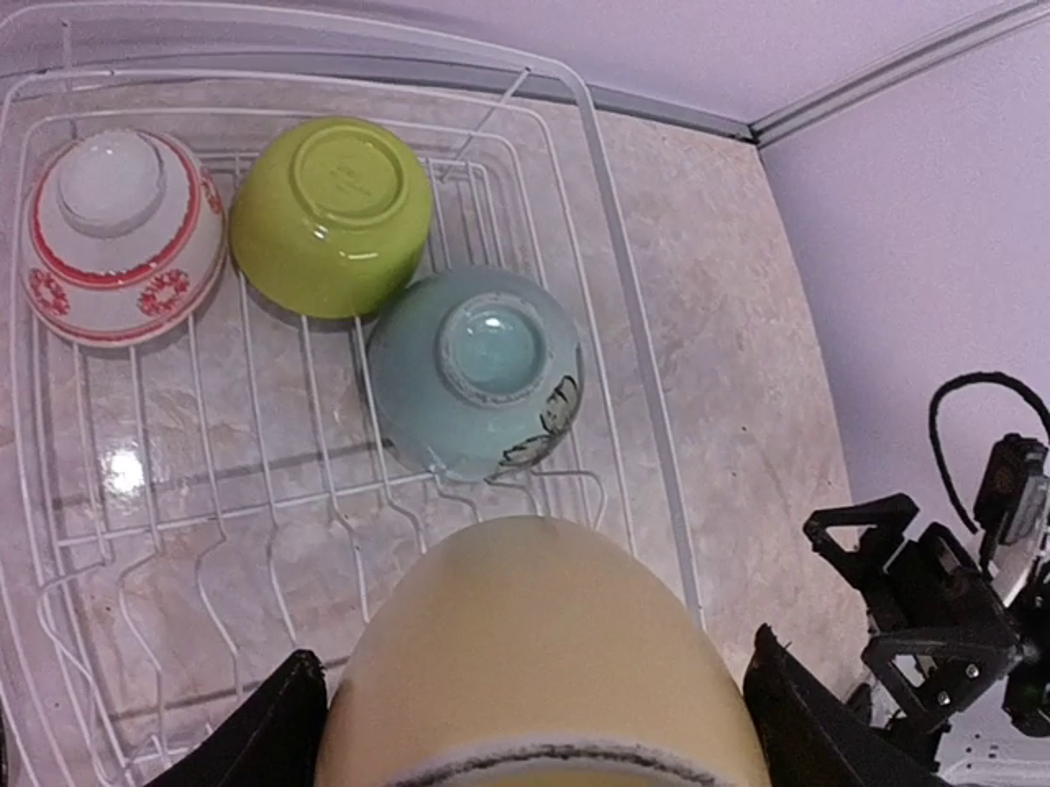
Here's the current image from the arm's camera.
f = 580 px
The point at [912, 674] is 21.8 centimeters above the countertop.
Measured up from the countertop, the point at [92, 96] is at 0.0 centimeters.
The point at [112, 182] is 8.5 centimeters above the countertop.
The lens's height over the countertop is 31.4 centimeters.
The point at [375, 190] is 7.5 centimeters above the countertop.
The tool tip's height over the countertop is 22.9 centimeters.
